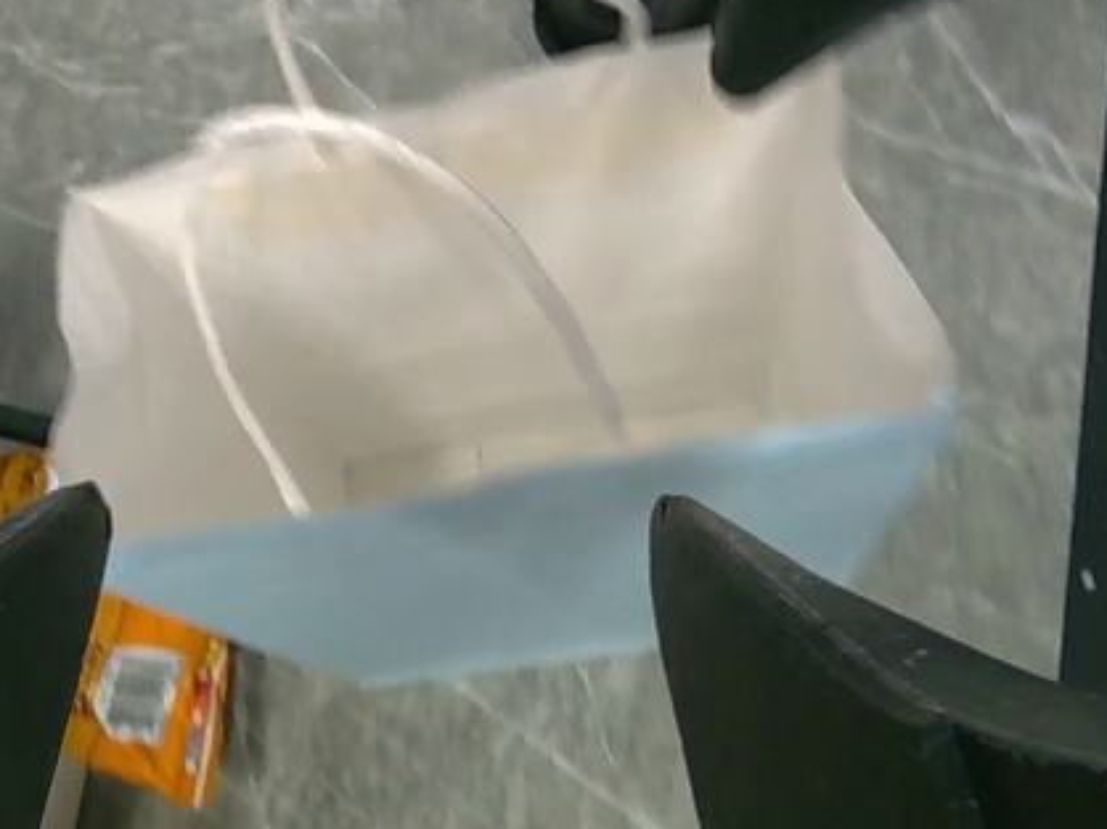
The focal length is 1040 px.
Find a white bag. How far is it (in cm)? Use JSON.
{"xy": [403, 358], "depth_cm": 42.8}
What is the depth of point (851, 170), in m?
0.528
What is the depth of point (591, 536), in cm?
29.1
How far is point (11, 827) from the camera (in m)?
0.116
